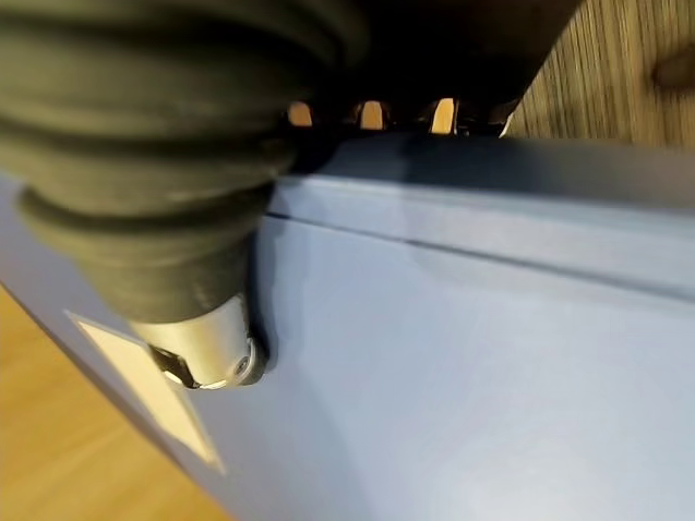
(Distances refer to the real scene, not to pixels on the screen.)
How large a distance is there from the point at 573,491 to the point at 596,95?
0.658 m

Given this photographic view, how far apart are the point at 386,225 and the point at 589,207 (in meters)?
0.029

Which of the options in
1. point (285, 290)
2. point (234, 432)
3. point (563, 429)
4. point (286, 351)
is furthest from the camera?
point (234, 432)

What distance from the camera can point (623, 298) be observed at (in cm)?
4.7

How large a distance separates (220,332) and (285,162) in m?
0.054

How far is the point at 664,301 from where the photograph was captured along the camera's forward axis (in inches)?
1.75

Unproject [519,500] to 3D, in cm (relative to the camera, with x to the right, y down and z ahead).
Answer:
(4.3, 6.0, 8.6)

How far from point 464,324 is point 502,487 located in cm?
5.0

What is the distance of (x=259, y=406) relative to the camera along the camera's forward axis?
0.149 meters

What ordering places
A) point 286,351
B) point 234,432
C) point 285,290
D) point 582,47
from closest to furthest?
point 285,290
point 286,351
point 234,432
point 582,47

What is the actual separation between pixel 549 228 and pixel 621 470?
5.3cm

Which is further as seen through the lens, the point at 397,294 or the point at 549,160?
the point at 397,294

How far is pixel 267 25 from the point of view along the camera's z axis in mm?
50

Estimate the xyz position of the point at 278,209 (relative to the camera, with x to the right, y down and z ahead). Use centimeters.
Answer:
(-1.5, -1.1, 7.7)

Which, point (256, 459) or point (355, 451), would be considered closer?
point (355, 451)

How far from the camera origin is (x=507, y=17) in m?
0.068

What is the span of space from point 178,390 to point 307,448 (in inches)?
3.03

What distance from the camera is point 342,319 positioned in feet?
0.309

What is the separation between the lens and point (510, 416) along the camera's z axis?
7.1 cm

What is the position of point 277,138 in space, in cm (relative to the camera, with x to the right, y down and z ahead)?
(-1.2, -2.1, 6.1)

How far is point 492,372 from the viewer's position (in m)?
0.069

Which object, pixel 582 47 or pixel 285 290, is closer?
pixel 285 290

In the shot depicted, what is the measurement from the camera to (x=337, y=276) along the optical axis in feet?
0.266
